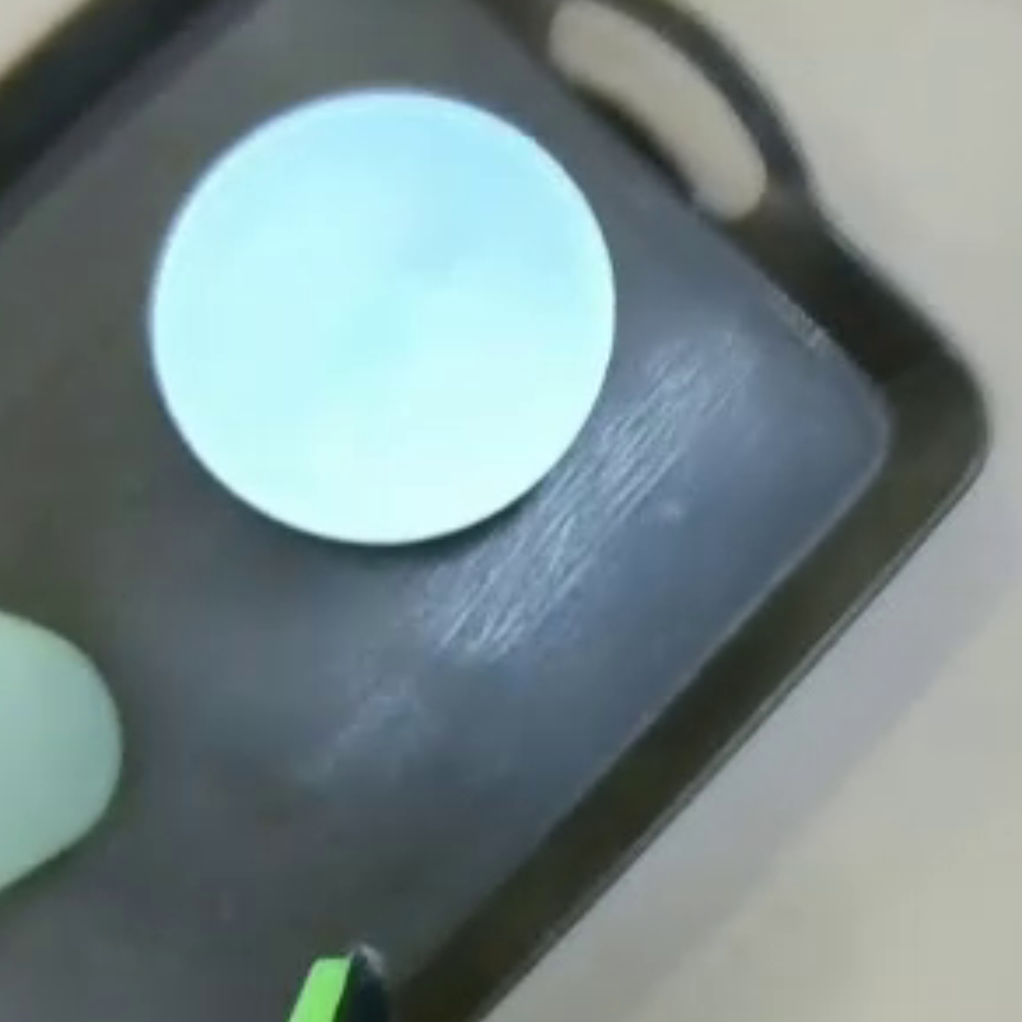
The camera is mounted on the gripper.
[request] Is the breadth of the light blue bowl @ 386,288 smaller than 20 centimetres? True or false?
[reply] true
[request] distance from the bare dark tray @ 404,750 to the light blue bowl @ 386,288? Answer in cm. Roughly is fine. Tell me briefly.
[reply] Best guess: 13 centimetres.
[request] Tell me how far into the scene the light blue bowl @ 386,288 sits, measured from the camera. Answer in cm. Roughly is fine. Answer in a sentence.
[reply] I'd estimate 31 centimetres.
